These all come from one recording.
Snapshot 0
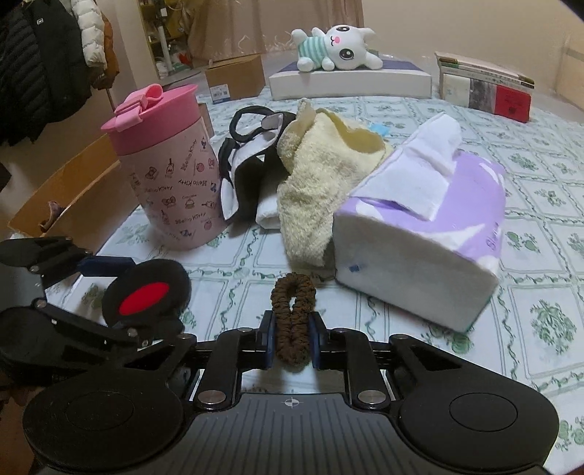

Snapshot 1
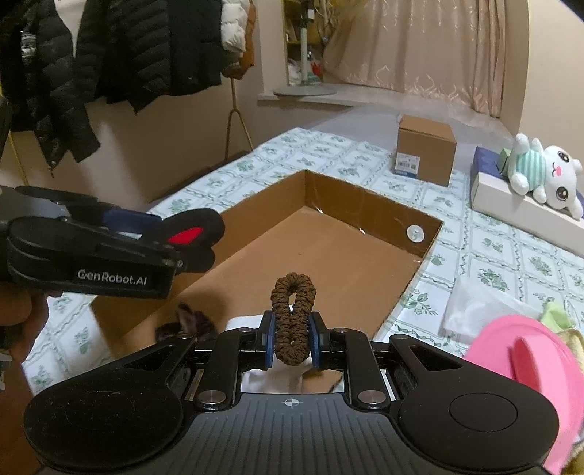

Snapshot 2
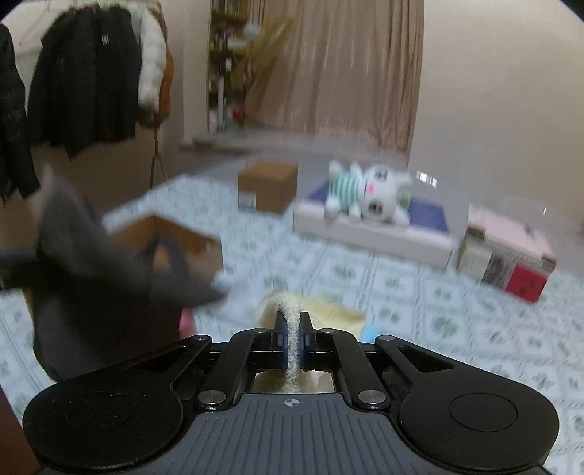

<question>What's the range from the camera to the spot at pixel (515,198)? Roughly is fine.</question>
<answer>The spot at pixel (515,198) sits 1072mm from the camera.</answer>
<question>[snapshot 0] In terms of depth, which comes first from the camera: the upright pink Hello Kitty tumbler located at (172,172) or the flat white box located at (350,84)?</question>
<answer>Comparing how far the upright pink Hello Kitty tumbler located at (172,172) and the flat white box located at (350,84) are from the camera, the nearer is the upright pink Hello Kitty tumbler.</answer>
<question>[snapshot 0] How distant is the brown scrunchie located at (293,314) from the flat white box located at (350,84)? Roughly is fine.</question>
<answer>From the flat white box located at (350,84) to the brown scrunchie located at (293,314) it is 540mm.</answer>
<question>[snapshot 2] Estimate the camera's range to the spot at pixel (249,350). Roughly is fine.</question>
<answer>Seen from the camera, the spot at pixel (249,350) lies at a depth of 82mm.</answer>
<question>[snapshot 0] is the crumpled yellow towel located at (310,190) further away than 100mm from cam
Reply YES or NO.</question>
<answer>YES</answer>
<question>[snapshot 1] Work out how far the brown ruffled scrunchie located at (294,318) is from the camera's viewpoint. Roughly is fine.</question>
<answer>Seen from the camera, the brown ruffled scrunchie located at (294,318) lies at a depth of 138mm.</answer>
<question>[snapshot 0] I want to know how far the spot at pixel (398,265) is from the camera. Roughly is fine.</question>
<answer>In camera coordinates, the spot at pixel (398,265) has a depth of 143mm.</answer>
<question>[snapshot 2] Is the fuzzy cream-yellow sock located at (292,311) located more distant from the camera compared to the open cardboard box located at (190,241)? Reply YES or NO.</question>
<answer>NO</answer>
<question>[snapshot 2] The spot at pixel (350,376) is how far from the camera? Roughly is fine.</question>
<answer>The range from the camera to the spot at pixel (350,376) is 66mm.</answer>
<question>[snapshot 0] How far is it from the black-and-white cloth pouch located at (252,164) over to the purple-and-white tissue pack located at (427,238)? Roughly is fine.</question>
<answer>The distance separating the black-and-white cloth pouch located at (252,164) and the purple-and-white tissue pack located at (427,238) is roughly 148mm.</answer>
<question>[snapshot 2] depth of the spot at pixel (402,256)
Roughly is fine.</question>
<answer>Along the camera's viewing axis, the spot at pixel (402,256) is 547mm out.</answer>
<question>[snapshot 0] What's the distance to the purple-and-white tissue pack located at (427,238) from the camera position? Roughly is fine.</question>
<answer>Measured from the camera, the purple-and-white tissue pack located at (427,238) is 121mm away.</answer>
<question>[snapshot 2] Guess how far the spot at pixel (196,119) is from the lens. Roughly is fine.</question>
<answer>Seen from the camera, the spot at pixel (196,119) lies at a depth of 1740mm.</answer>
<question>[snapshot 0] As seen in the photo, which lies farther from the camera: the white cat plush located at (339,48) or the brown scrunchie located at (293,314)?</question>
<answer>Of the white cat plush located at (339,48) and the brown scrunchie located at (293,314), the camera is farther from the white cat plush.</answer>
